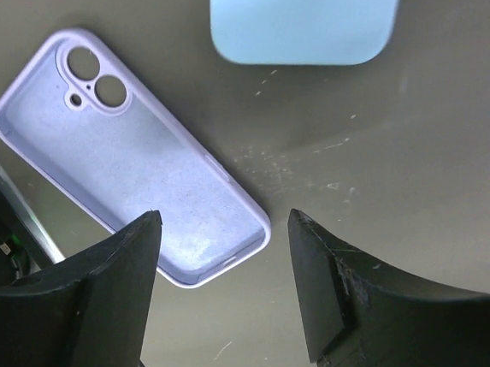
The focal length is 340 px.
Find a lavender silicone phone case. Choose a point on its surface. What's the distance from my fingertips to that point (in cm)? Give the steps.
Where the fingertips would meet: at (222, 216), depth ≈ 14.9 cm
Lavender silicone phone case: at (124, 160), depth ≈ 18.2 cm
Forward = object depth - fingertip depth = 18.2 - 14.9 = 3.3 cm
Right of the fingertips ≈ -5.3 cm
Down from the fingertips ≈ -2.6 cm
Distance = sqrt(forward^2 + right^2 + down^2) = sqrt(3.3^2 + (-5.3)^2 + (-2.6)^2) = 6.8 cm
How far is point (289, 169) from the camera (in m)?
0.182
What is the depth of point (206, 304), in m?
0.236
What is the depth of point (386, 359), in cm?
6.2
